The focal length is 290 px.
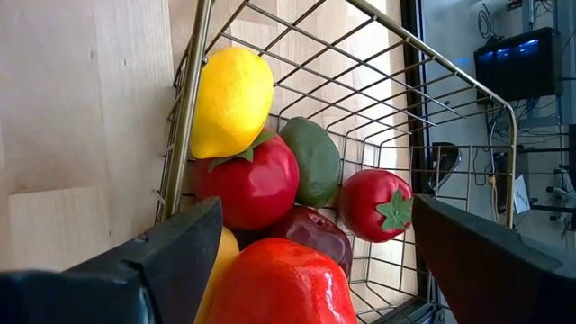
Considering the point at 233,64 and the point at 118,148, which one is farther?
the point at 118,148

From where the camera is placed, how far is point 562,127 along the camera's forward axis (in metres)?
2.090

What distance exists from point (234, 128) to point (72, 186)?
11.0cm

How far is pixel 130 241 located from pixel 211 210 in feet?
0.104

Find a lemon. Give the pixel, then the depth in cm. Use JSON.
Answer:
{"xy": [231, 99], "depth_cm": 15.8}

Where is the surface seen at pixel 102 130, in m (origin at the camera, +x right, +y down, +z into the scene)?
(-0.121, -0.021, 0.189)

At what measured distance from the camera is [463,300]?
0.259ft

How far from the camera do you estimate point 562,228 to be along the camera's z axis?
89.40 inches

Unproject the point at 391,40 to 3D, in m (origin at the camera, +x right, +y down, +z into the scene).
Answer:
(0.130, -0.154, 0.370)

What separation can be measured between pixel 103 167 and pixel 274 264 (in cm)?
13.3

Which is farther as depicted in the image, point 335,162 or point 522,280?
point 335,162

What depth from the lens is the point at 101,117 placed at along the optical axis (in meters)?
0.189

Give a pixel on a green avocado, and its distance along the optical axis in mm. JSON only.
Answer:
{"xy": [312, 161], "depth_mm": 229}

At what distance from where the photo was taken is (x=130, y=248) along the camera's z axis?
6.6 cm

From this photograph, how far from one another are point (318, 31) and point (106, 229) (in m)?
0.257

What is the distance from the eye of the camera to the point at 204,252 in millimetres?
93

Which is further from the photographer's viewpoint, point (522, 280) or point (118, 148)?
point (118, 148)

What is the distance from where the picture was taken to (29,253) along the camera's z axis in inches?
6.58

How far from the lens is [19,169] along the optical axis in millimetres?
166
